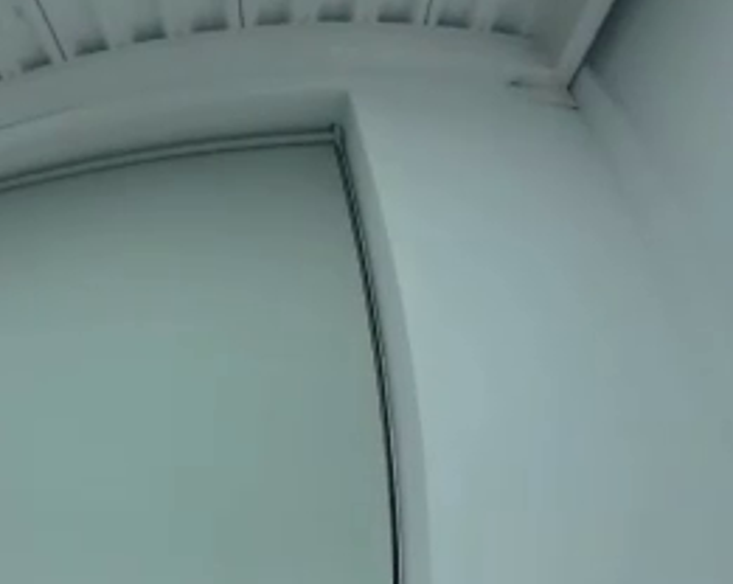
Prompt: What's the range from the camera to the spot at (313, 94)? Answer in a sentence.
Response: It's about 5.3 feet away.

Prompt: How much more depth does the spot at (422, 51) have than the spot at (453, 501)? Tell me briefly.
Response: 2.4 feet behind.

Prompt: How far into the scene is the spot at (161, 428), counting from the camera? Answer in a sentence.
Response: It's about 3.6 feet away.

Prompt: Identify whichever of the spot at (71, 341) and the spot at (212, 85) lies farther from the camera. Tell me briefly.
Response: The spot at (212, 85), by depth.

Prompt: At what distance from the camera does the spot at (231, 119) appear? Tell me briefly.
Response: About 5.3 feet from the camera.

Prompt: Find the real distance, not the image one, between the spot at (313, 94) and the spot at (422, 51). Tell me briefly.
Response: Close to 1.6 feet.

